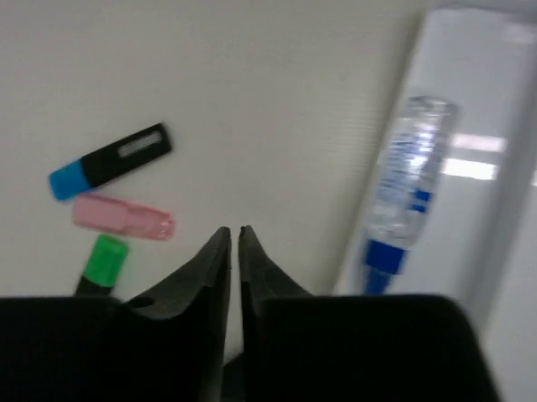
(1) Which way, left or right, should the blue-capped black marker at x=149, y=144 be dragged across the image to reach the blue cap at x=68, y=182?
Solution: left
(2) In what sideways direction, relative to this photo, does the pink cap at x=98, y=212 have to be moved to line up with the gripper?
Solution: right
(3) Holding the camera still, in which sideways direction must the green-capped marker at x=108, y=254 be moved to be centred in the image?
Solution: right
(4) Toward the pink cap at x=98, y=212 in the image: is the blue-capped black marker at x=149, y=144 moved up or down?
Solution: down
